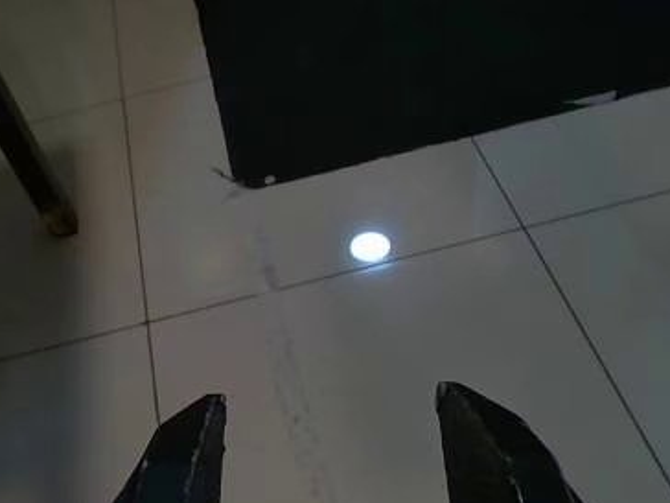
the point at (404, 303) camera depth - 1010 millimeters.
the point at (238, 207) distance to camera - 1164 millimeters.
the point at (34, 461) depth from viewpoint - 902 millimeters.
depth at the point at (157, 319) - 1036 millimeters.
